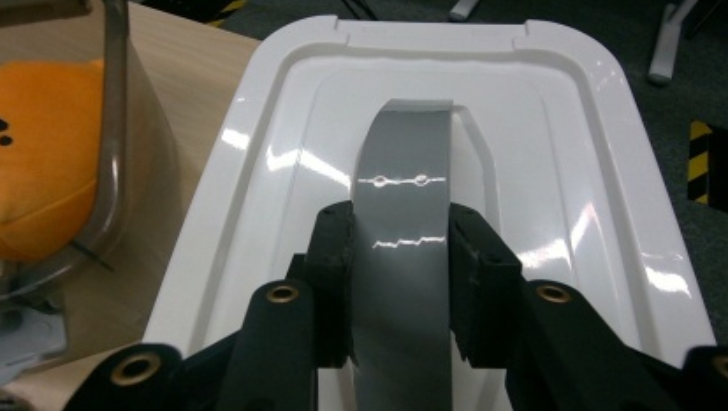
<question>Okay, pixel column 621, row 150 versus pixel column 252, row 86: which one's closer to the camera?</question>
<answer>pixel column 621, row 150</answer>
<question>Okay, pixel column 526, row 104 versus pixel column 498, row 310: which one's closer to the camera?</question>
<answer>pixel column 498, row 310</answer>
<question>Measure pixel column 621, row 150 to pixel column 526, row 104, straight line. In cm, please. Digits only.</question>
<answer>4.3</answer>
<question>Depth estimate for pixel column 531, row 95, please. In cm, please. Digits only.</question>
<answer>17.5</answer>
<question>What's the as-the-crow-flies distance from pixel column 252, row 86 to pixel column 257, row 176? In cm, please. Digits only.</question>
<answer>4.8</answer>
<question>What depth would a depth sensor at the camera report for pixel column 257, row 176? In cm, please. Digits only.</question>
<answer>16.0</answer>
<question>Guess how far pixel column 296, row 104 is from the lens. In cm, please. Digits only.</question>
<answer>17.7</answer>
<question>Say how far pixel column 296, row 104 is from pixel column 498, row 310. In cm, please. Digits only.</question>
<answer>13.6</answer>
